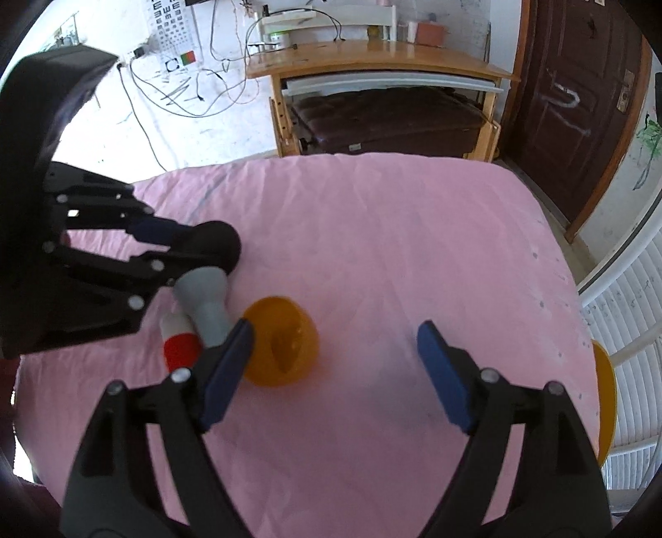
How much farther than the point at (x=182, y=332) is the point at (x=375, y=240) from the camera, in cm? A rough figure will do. 5 cm behind.
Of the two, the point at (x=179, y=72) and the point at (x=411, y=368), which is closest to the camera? The point at (x=411, y=368) is nearer the lens.
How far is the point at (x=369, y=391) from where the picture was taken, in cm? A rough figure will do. 11 cm, roughly.
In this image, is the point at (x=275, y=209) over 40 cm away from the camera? no
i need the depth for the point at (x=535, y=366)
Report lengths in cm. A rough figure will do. The camera is 10 cm from the point at (x=535, y=366).
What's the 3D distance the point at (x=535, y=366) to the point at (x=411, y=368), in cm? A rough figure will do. It's about 8 cm.
